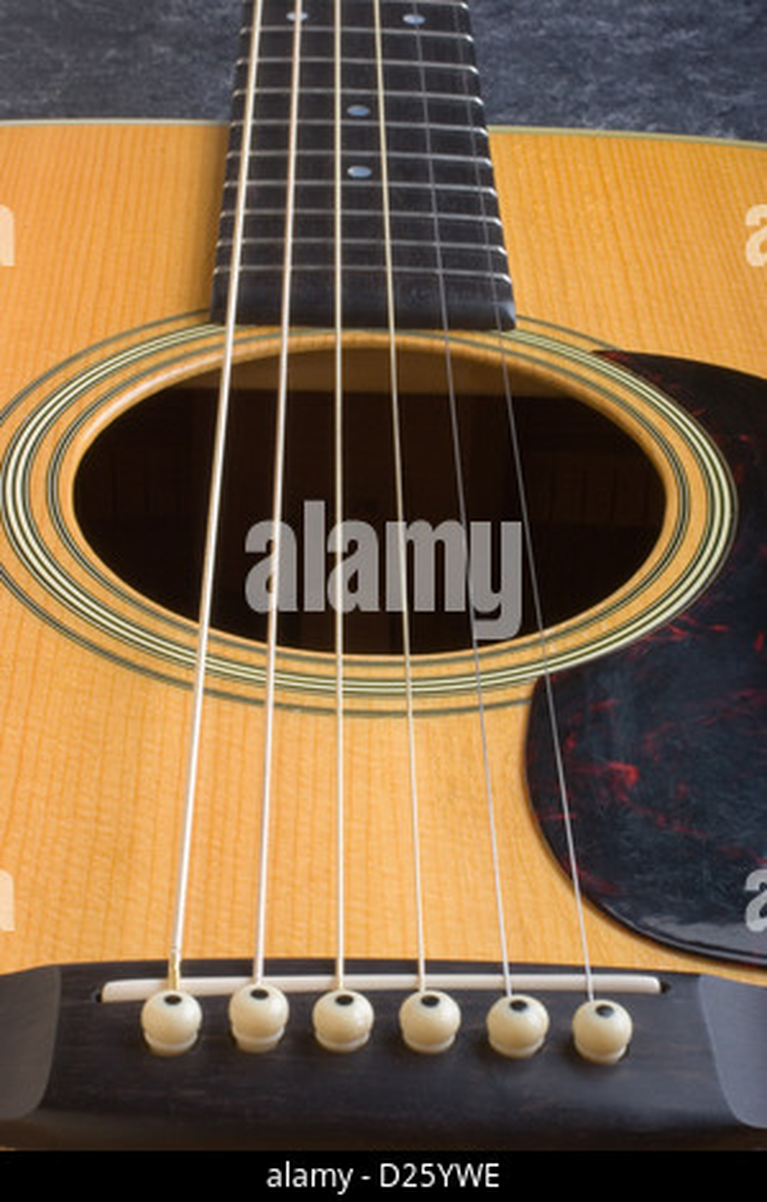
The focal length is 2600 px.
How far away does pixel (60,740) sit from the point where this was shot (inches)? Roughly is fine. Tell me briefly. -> About 15 in from the camera.
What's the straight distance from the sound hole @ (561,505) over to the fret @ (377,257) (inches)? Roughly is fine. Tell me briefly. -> Somewhere around 2 in.
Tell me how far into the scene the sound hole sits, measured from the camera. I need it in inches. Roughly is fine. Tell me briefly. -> 19 in or so.
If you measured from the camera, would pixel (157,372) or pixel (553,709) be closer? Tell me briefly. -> It looks like pixel (553,709) is nearer.
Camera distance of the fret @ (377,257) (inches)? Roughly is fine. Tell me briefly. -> Roughly 19 in.
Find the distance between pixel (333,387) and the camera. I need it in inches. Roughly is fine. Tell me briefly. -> 19 in, roughly.
